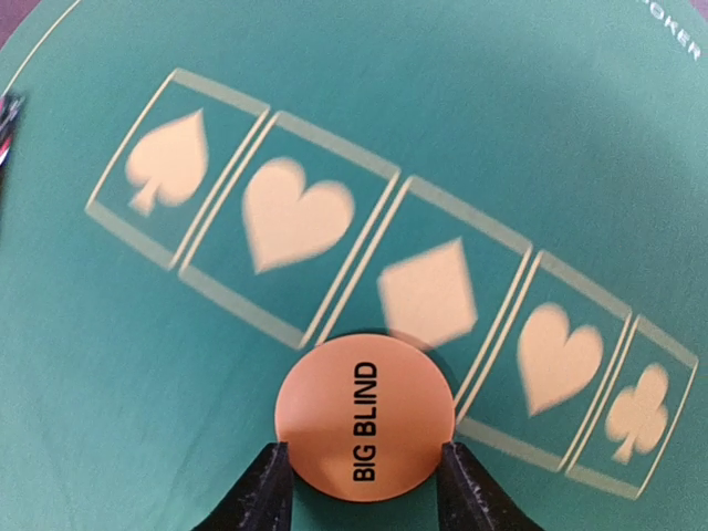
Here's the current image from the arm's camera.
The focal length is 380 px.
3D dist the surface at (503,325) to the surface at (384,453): 49 mm
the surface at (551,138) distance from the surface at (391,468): 112 mm
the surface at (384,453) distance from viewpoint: 89 mm
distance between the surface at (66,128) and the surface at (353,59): 111 mm
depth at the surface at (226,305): 101 mm
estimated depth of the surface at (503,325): 101 mm
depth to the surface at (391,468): 88 mm
